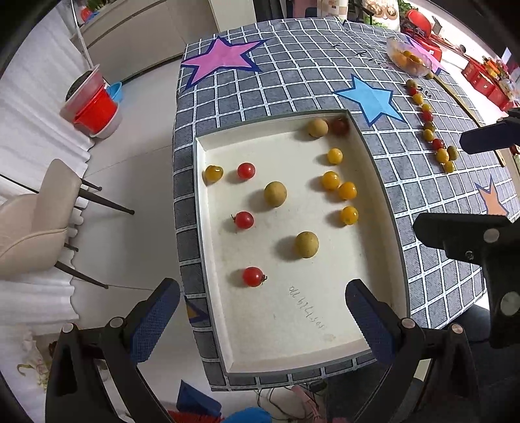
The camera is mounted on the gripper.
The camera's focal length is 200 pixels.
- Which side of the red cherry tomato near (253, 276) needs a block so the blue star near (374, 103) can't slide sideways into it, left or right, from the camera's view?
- Right
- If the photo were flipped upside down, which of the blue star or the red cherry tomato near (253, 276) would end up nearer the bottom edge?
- The blue star
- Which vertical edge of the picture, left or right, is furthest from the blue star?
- Left
